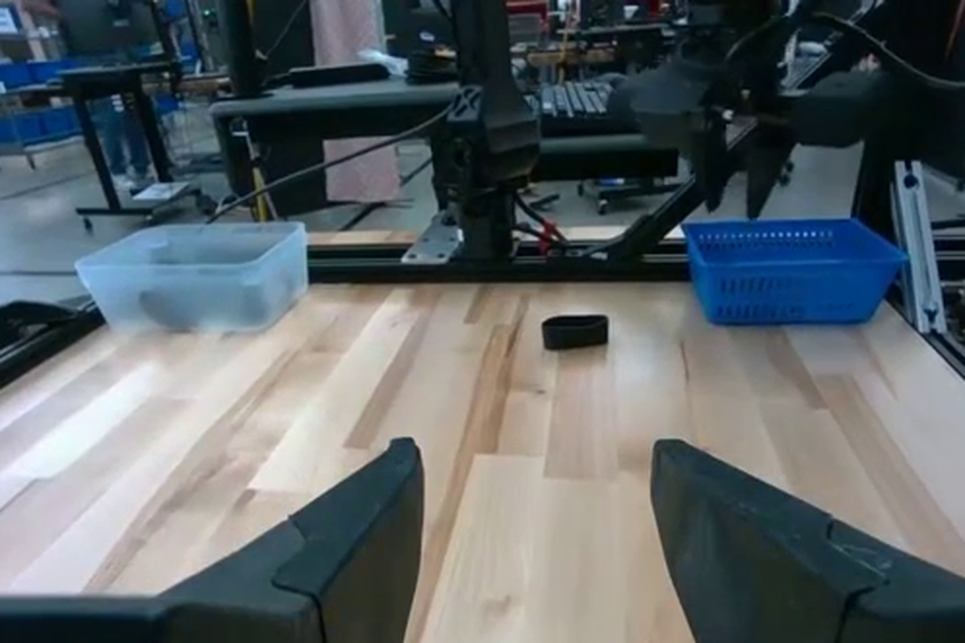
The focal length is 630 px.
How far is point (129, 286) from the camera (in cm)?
56.5
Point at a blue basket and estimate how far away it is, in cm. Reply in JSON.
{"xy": [781, 270], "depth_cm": 47.9}
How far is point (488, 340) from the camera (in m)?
0.520
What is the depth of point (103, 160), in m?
3.890
